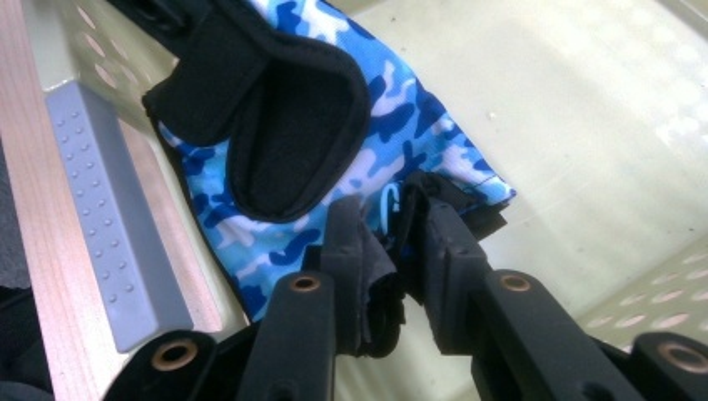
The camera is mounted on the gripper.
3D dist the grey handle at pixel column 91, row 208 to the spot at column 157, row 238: 17 mm.
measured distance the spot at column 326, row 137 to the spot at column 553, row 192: 128 mm.
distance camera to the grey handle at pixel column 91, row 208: 90 mm.
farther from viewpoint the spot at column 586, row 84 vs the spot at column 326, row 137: The spot at column 586, row 84.
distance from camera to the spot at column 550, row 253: 157 mm.
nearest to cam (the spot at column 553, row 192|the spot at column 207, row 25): The spot at column 207, row 25.
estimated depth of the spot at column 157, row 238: 95 mm.
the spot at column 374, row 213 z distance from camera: 90 mm.
